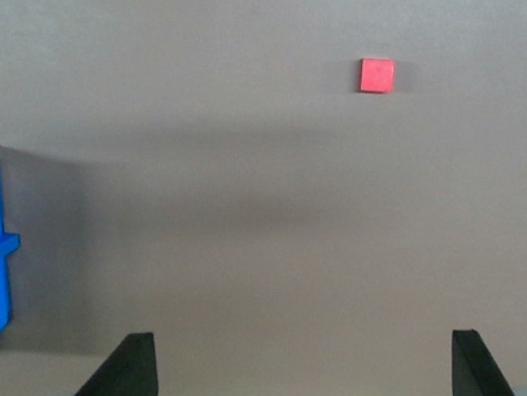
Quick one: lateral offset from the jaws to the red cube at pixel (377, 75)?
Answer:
0.058m right.
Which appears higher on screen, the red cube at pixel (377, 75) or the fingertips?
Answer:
The red cube at pixel (377, 75).
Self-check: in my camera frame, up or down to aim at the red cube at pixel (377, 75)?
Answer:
Up.
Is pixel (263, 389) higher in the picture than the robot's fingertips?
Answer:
No.
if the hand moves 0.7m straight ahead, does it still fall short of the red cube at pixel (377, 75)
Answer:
No.
